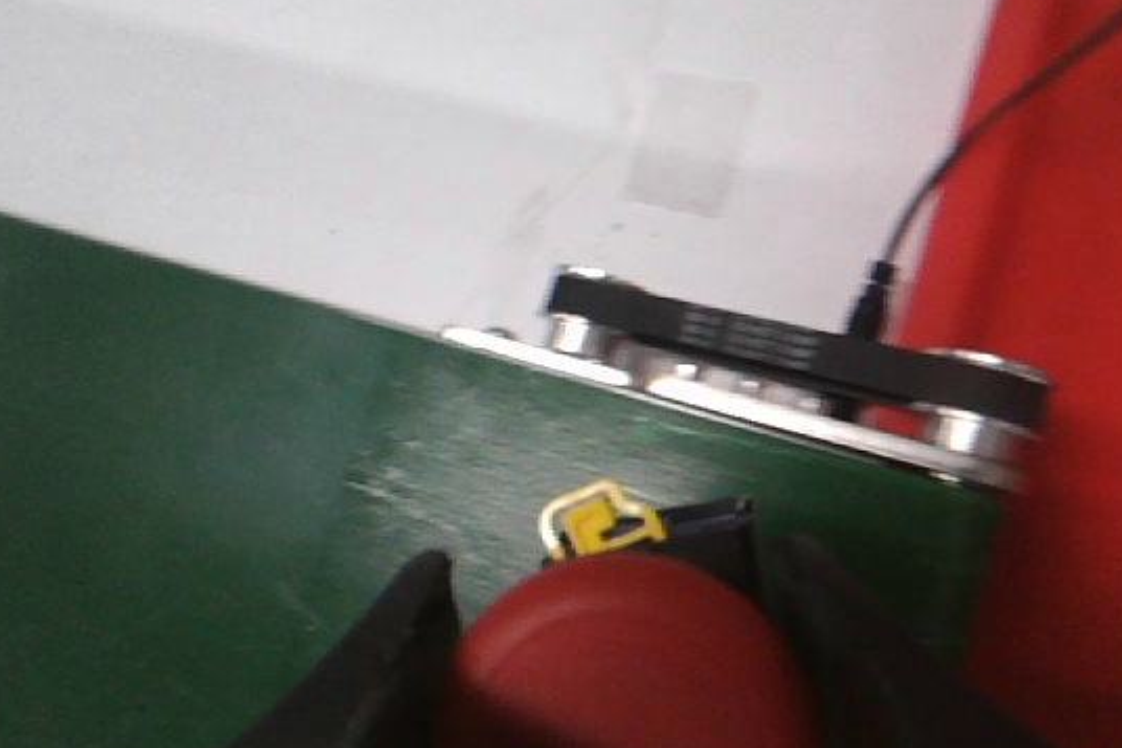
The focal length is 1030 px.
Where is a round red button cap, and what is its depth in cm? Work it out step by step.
Location: (626, 715)
Edges: (440, 712), (813, 712)
Apparent size = 813 - 440 = 373 px
Physical size ≈ 3.2 cm
Distance = focal length × physical size / apparent size = 1030 × 3.2 / 373 = 8.8 cm
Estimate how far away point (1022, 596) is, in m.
0.27
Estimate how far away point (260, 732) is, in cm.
7.8
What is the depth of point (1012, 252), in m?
0.28
